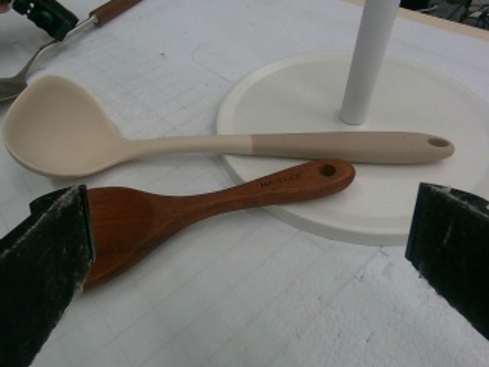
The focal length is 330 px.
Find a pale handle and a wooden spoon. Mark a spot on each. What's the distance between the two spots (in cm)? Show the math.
Pale handle: at (361, 147), depth ≈ 21.5 cm
Wooden spoon: at (136, 217), depth ≈ 19.8 cm
Difference across the image ≈ 14.8 cm
Depth difference = 21.5 - 19.8 = 1.7 cm
Total distance = √(difference across the image² + depth difference²) = √(14.8² + 1.7²) = 14.9 cm
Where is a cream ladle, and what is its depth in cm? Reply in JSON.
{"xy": [64, 139], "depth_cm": 24.4}
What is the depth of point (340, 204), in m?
0.201
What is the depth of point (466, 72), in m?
0.301
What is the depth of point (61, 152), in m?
0.239
